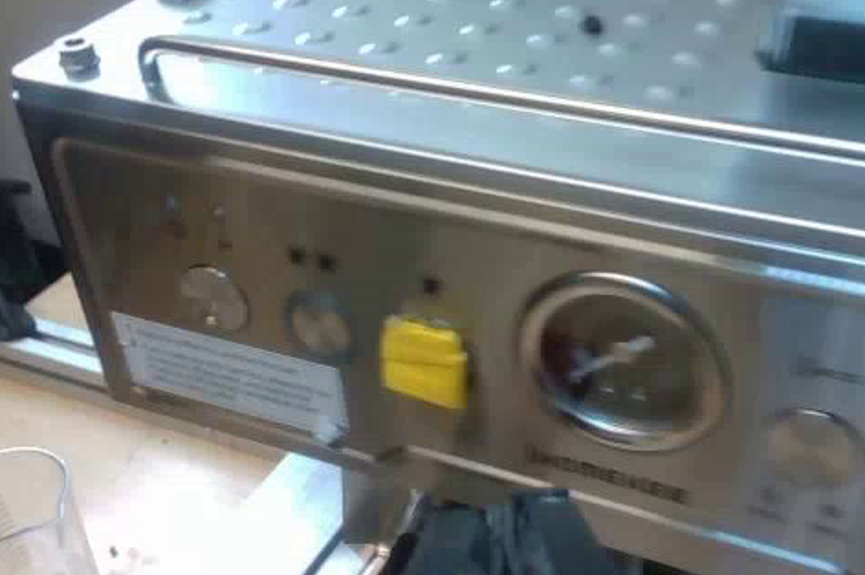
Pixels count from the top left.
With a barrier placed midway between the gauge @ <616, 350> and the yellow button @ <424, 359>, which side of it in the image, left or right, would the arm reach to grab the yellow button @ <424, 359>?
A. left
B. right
A. left
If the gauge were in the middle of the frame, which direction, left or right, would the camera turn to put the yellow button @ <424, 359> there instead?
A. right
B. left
B. left
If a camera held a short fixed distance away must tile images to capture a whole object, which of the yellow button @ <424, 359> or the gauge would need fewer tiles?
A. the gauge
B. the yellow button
B. the yellow button
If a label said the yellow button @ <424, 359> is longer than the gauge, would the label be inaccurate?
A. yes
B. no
A. yes
